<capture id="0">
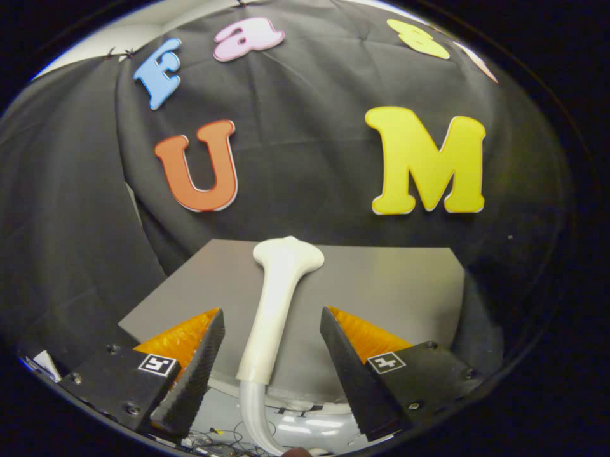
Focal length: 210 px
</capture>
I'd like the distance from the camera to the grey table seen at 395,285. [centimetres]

22.2 cm.

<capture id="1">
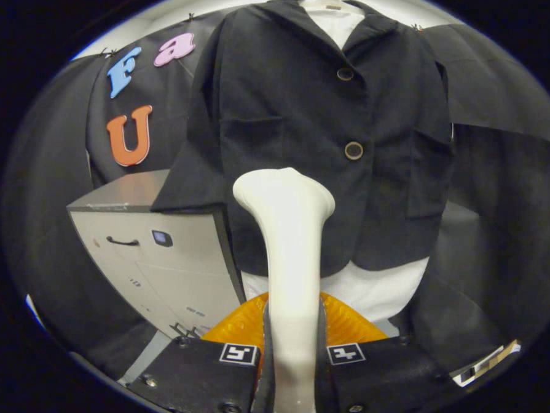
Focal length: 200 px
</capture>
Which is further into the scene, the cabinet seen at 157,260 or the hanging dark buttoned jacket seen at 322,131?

The cabinet.

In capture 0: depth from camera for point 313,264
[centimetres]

25.2 cm.

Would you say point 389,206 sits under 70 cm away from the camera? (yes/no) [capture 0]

Yes.

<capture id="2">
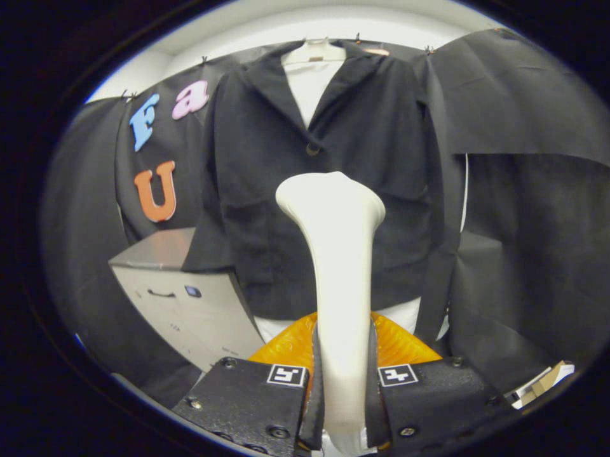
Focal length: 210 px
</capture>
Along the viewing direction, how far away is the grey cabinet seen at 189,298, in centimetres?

39.6 cm.

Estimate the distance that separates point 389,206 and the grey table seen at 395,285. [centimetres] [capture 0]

30.6 cm.

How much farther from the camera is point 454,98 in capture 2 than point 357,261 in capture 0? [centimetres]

20.6 cm.

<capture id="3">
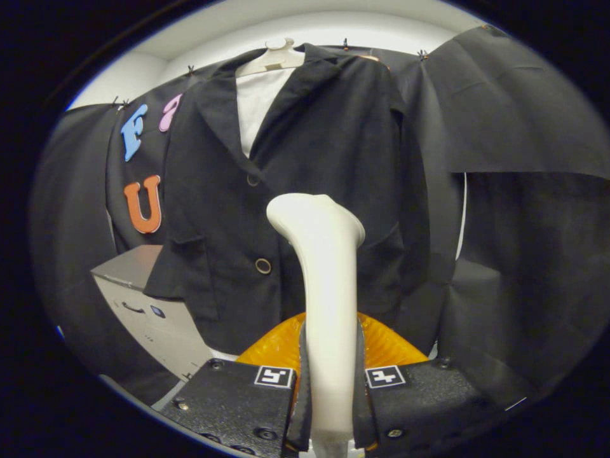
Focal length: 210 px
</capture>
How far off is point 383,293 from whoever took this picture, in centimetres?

23.2 cm.

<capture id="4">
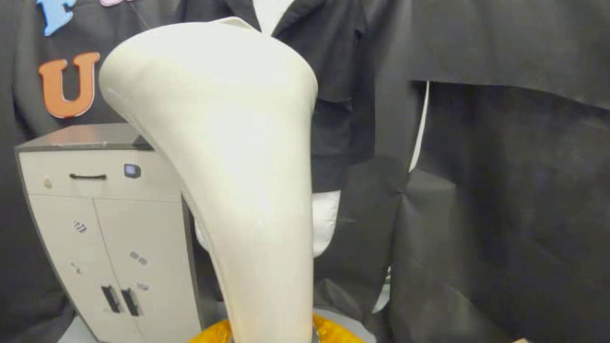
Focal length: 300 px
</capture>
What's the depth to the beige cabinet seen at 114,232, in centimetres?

64.4 cm.

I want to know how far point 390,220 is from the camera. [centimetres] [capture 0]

49.6 cm.

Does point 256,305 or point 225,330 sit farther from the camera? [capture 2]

Point 225,330.

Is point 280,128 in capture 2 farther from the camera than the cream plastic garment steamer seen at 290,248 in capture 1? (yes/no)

Yes.

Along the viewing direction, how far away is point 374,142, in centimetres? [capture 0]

41.6 cm.

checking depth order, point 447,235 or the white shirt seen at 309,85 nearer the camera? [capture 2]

The white shirt seen at 309,85.

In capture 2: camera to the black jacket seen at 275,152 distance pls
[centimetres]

29.3 cm.

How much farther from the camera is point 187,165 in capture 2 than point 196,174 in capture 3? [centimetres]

49.1 cm.

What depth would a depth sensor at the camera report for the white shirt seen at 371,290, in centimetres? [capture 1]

27.2 cm.

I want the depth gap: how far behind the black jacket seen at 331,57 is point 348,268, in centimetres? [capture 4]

76.3 cm.

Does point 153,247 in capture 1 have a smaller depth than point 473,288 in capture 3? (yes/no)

Yes.

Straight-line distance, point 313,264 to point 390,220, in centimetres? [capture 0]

33.1 cm.

